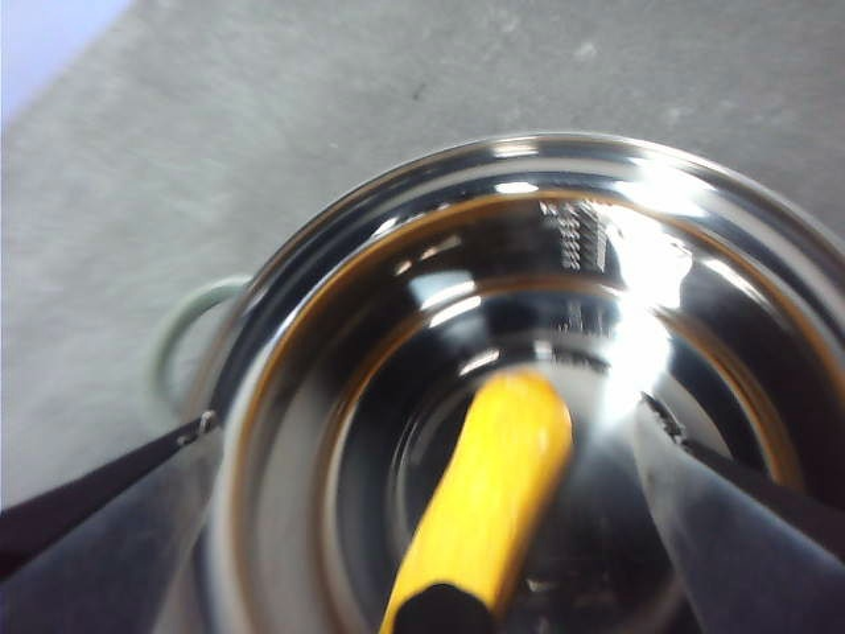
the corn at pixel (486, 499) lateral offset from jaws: right by 2 cm
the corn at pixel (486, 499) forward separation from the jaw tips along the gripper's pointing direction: 7 cm
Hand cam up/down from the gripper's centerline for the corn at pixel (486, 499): down
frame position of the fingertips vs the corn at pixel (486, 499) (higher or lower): higher
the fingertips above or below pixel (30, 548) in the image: above
